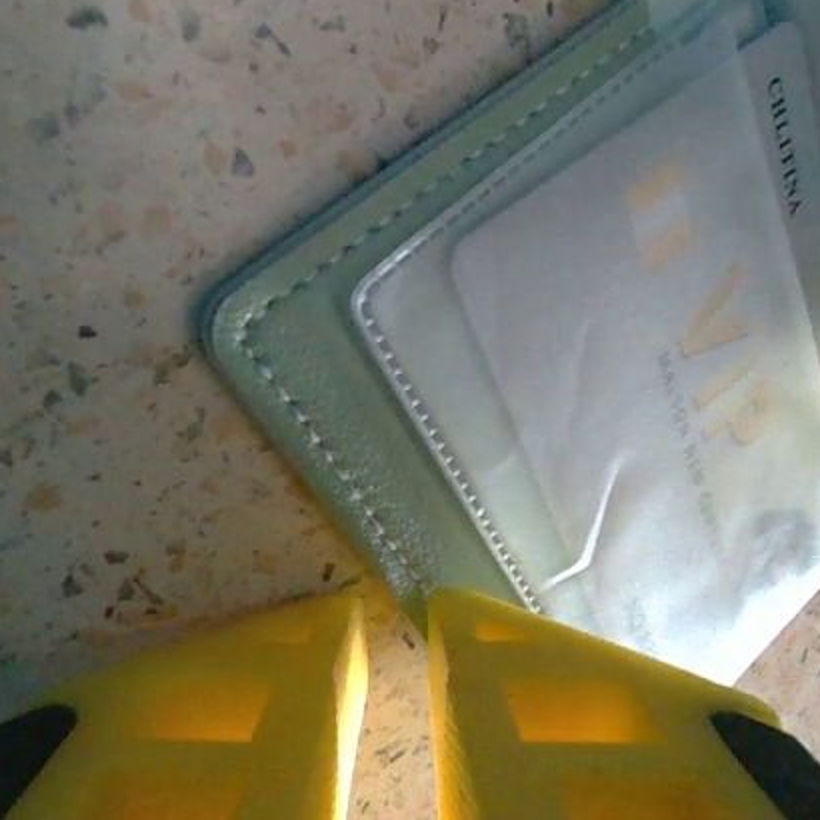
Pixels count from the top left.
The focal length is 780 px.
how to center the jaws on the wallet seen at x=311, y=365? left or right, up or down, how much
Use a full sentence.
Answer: To line the gripper up with the wallet seen at x=311, y=365, it should move 8 millimeters to the left and 35 millimeters up.
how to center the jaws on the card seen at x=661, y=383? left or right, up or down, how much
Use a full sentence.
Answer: To line the gripper up with the card seen at x=661, y=383, it should move 34 millimeters to the right and 24 millimeters up.
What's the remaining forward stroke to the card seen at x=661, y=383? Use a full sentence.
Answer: In the gripper's forward direction, the gap from the tips to the card seen at x=661, y=383 measures 18 millimeters.
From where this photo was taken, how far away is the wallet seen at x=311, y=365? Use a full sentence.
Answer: From the lens, the wallet seen at x=311, y=365 is about 79 millimeters away.
